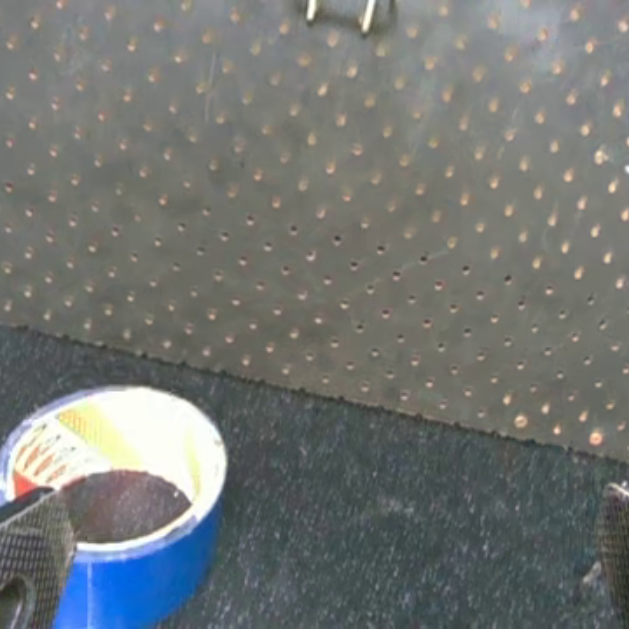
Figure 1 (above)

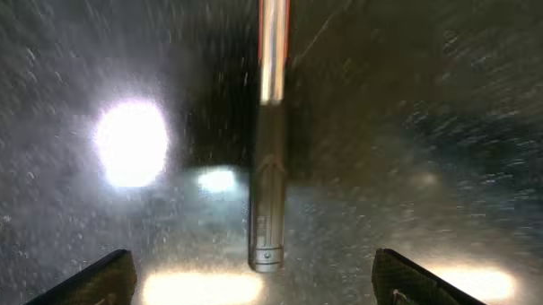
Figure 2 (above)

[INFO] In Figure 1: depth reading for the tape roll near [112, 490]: 28.5 cm
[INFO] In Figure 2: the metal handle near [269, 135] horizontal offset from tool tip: right 0.2 cm
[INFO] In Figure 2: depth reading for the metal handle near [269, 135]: 16.3 cm
